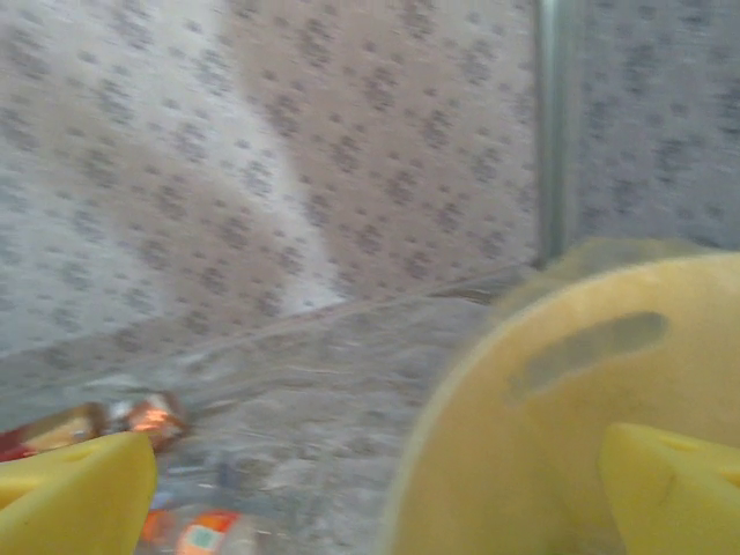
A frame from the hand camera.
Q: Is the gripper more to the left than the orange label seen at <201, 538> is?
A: No.
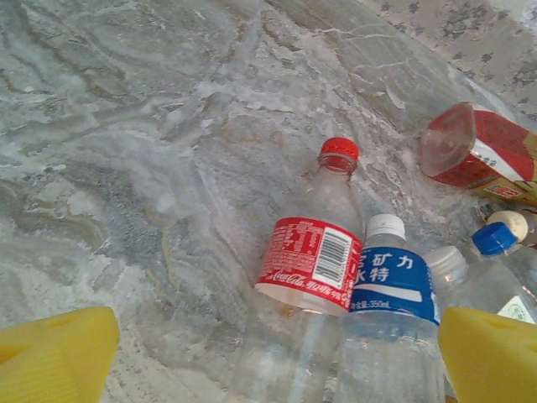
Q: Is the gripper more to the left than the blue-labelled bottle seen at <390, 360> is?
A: Yes.
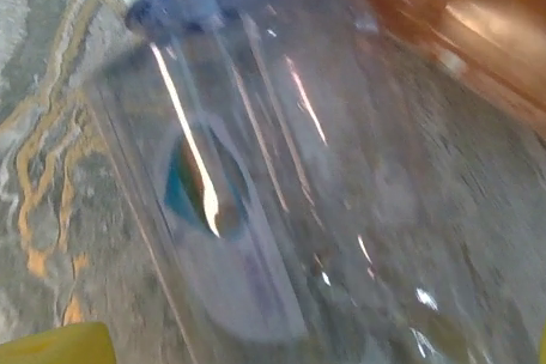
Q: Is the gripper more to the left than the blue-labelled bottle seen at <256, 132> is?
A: No.
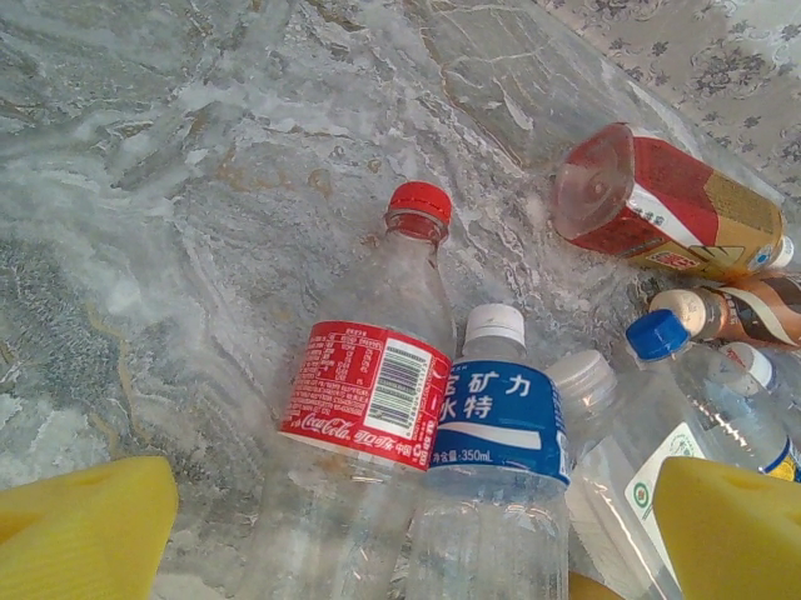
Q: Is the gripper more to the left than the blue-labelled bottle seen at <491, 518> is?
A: Yes.
